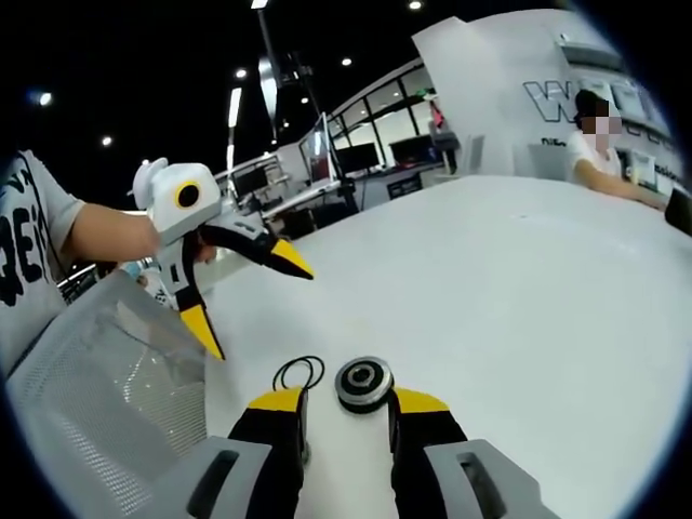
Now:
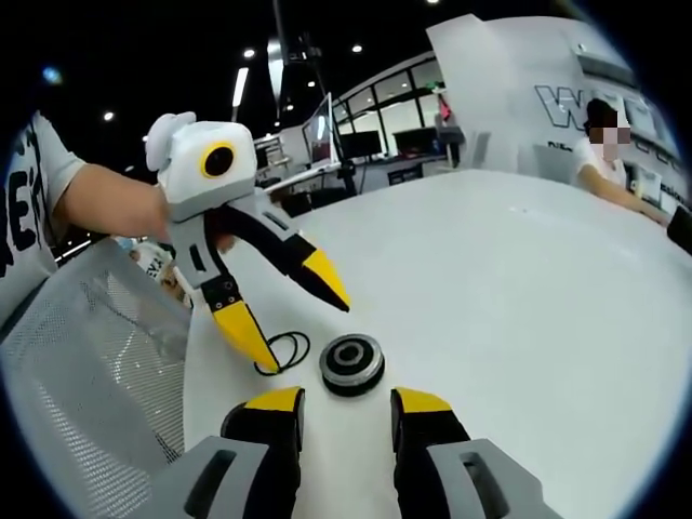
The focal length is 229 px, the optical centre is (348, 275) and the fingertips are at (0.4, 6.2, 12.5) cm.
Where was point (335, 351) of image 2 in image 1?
[349, 374]
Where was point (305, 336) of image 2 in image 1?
[319, 360]
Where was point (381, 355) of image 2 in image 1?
[390, 375]
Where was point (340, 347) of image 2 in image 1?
[353, 370]
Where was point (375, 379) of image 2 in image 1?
[385, 398]
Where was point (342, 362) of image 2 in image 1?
[355, 384]
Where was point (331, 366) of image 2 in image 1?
[345, 387]
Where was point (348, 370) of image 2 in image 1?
[361, 390]
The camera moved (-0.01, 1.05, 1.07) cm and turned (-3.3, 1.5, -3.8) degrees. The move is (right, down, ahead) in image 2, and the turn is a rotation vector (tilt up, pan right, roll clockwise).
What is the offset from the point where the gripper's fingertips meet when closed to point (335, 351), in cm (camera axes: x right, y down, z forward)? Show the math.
In image 1: (349, 374)
Lens distortion: small
With the camera's turn undone = (349, 374) rotated by (3.3, -1.5, 3.8) degrees = (337, 358)
Parallax in y = 358 - 351 = 7 px, too small to triangulate
Depth ≈ 14.4 cm
Right of the camera ≈ -0.8 cm
Down from the camera ≈ 5.0 cm
Offset = (right, down, depth) - fingertips = (-0.8, 5.0, 14.4) - (0.4, 6.2, 12.5) = (-1.2, -1.2, 1.9) cm
Would the fingertips close on that exact spot? no
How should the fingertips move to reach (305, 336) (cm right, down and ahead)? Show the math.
In image 1: (319, 360)
Lens distortion: small
With the camera's turn undone = (319, 360) rotated by (3.3, -1.5, 3.8) degrees = (308, 343)
Parallax in y = 343 - 336 = 7 px, too small to triangulate
Depth ≈ 19.2 cm
Right of the camera ≈ -3.7 cm
Down from the camera ≈ 5.3 cm
Offset = (right, down, depth) - fingertips = (-3.7, 5.3, 19.2) - (0.4, 6.2, 12.5) = (-4.1, -0.9, 6.7) cm
Would the fingertips close on that exact spot? no
